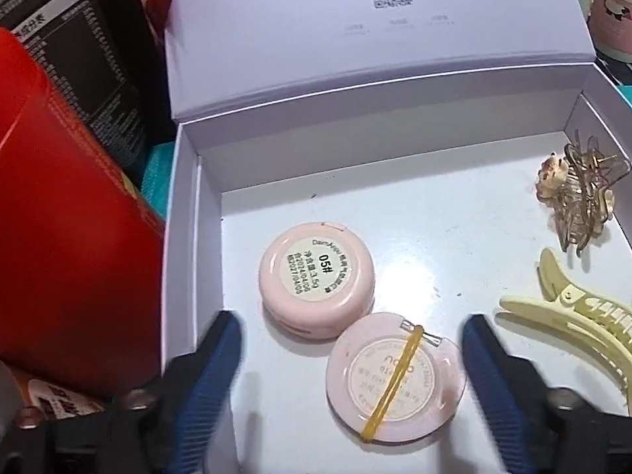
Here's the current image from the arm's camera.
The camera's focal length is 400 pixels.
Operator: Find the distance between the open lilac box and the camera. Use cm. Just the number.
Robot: 15.5
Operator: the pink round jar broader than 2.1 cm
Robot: Yes.
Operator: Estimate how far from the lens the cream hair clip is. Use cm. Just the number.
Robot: 14.3
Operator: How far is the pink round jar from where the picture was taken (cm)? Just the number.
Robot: 16.0
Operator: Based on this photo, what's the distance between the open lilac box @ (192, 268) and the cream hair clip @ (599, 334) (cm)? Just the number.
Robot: 17.4
